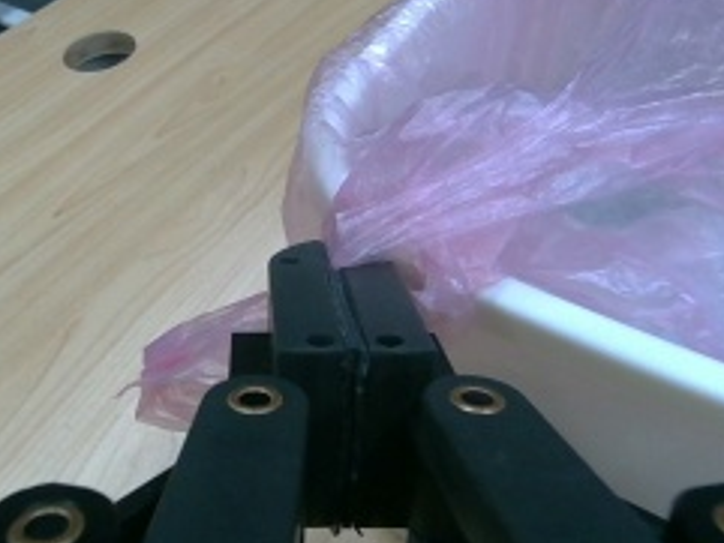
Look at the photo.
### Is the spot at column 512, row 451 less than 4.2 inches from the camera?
Yes.

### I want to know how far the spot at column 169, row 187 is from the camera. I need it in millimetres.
~338 millimetres.

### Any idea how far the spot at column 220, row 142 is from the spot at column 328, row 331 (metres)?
~0.30 metres.

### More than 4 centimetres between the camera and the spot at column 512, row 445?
Yes.

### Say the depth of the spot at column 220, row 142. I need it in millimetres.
~362 millimetres.

